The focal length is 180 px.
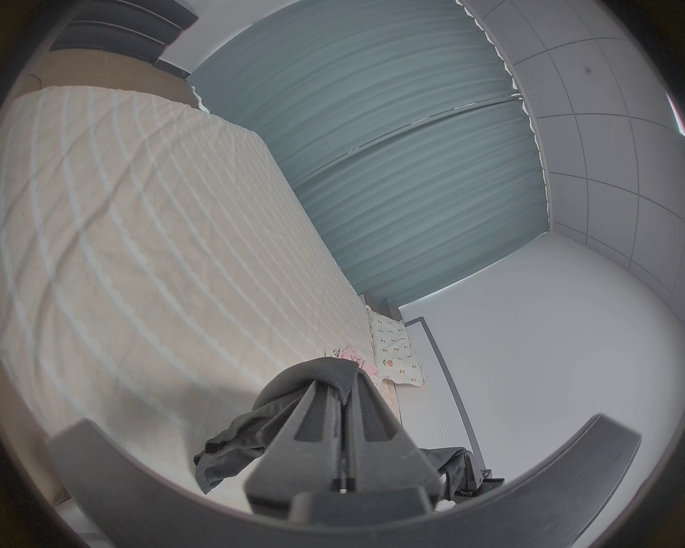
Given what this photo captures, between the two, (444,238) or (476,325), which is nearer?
(476,325)

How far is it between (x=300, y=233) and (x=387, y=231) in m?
0.96

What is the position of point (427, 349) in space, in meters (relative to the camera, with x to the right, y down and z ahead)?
(0.724, 0.639, 1.409)

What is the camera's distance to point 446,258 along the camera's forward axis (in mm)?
1776

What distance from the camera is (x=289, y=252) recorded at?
0.77 metres

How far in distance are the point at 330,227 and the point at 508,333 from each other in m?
1.76

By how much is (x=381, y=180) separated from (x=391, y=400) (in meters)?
1.71

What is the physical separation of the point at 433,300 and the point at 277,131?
2.20 meters

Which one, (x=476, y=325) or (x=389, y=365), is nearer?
(x=389, y=365)

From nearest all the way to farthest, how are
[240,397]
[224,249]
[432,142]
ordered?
1. [240,397]
2. [224,249]
3. [432,142]

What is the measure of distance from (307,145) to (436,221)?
4.396ft

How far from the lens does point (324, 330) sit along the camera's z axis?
0.75m

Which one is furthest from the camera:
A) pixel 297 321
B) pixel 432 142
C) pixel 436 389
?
pixel 432 142

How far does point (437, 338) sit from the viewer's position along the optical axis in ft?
4.81

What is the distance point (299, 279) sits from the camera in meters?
0.75

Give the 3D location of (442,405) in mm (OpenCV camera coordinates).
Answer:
(677, 879, 984)

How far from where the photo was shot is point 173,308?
25.0 centimetres

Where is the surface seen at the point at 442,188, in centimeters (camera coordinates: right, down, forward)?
(91.3, -77.1, 145.7)

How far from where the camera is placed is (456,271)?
1832 millimetres

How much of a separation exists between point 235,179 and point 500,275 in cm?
230.9

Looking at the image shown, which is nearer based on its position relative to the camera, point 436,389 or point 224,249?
point 224,249

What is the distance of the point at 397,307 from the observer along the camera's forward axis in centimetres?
200.5

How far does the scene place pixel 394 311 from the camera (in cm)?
192.9
